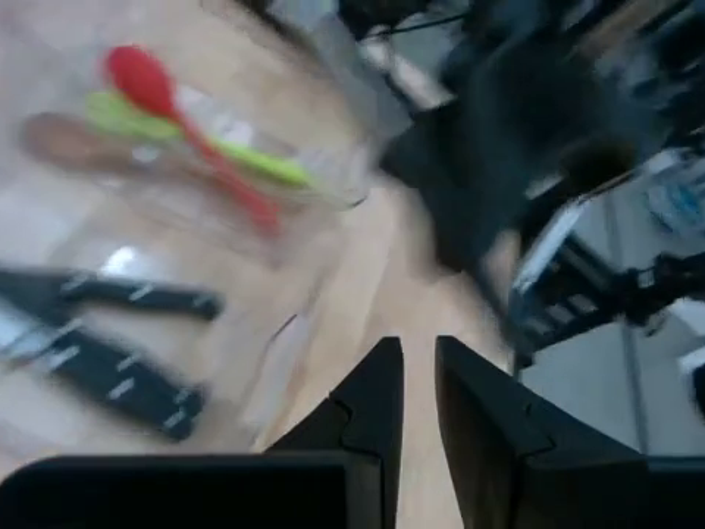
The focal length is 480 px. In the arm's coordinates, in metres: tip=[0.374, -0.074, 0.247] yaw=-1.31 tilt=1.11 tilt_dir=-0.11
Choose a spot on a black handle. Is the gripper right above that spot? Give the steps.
Black handle: pixel (110, 373)
Spot straight below the gripper: (134, 513)
Error right in the picture ≈ -0.038 m
Error up in the picture ≈ 0.069 m
Picture right, in the arm's axes = (cos(yaw), sin(yaw)) = (cos(-1.31), sin(-1.31)) = (0.258, -0.966)
Picture up, in the arm's axes = (-sin(yaw), cos(yaw)) = (0.966, 0.258)
Move = error right × picture right + error up × picture up = -0.038 × (0.258, -0.966) + 0.069 × (0.966, 0.258) = (0.057, 0.055) m
New position = tip + move = (0.374, -0.074) + (0.057, 0.055) = (0.431, -0.019) m
Length of the move = √(0.057² + 0.055²) = 0.079 m
Lined up (within 0.02 m)? 0.079 ≥ 0.02, so no
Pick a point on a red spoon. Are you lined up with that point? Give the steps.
Red spoon: pixel (137, 74)
Spot straight below the gripper: (134, 513)
Error right in the picture ≈ -0.095 m
Error up in the picture ≈ 0.307 m
Picture right, in the arm's axes = (cos(yaw), sin(yaw)) = (cos(-1.31), sin(-1.31)) = (0.258, -0.966)
Picture up, in the arm's axes = (-sin(yaw), cos(yaw)) = (0.966, 0.258)
Move = error right × picture right + error up × picture up = -0.095 × (0.258, -0.966) + 0.307 × (0.966, 0.258) = (0.272, 0.171) m
New position = tip + move = (0.374, -0.074) + (0.272, 0.171) = (0.646, 0.097) m
Length of the move = √(0.272² + 0.171²) = 0.321 m
Lined up (within 0.02 m)? 0.321 ≥ 0.02, so no
